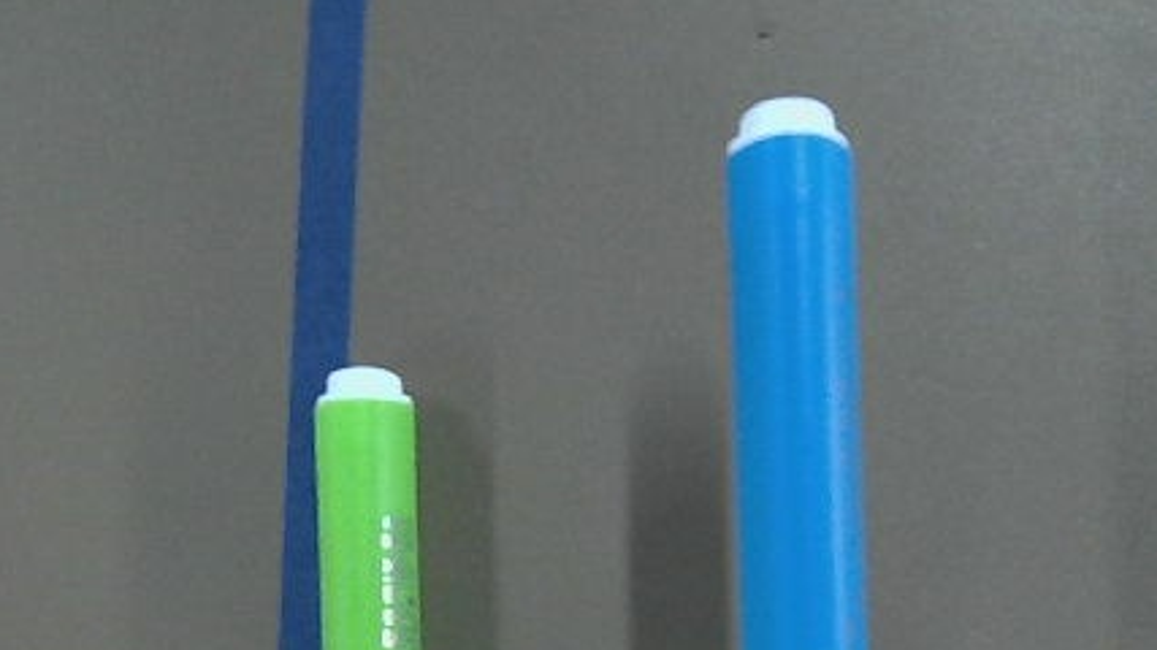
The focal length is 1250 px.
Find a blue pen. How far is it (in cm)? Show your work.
Pixel: (792, 163)
Opposite edges: (740, 630), (865, 627)
Apparent size = sqrt((865 - 740)**2 + (630 - 627)**2) = 125 px
Physical size ~ 1.4 cm
Depth = focal length * physical size / apparent size = 1250 * 1.4 / 125 = 14.0 cm
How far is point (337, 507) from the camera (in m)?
0.20
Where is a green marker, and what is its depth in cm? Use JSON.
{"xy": [364, 415], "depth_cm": 19.9}
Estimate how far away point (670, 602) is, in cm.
20.8
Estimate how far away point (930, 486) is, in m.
0.21
